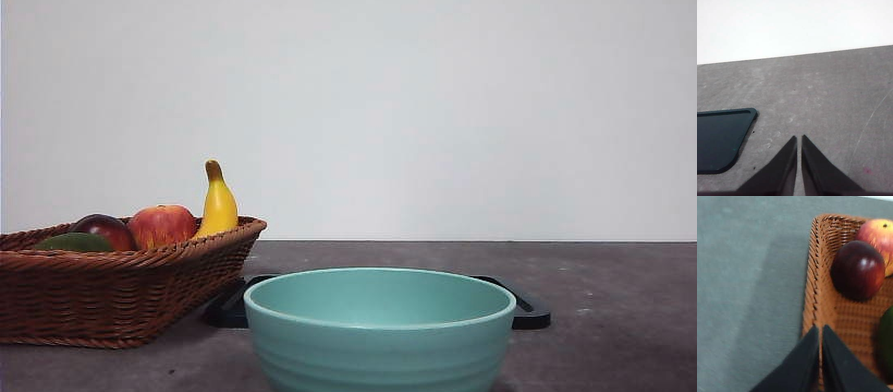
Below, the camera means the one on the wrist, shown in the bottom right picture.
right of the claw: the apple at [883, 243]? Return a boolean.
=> True
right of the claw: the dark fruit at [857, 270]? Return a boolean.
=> True
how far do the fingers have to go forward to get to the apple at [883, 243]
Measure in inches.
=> Approx. 8.8 inches
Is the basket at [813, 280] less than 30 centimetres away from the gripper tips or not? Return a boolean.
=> True
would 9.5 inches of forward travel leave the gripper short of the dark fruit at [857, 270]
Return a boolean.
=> False
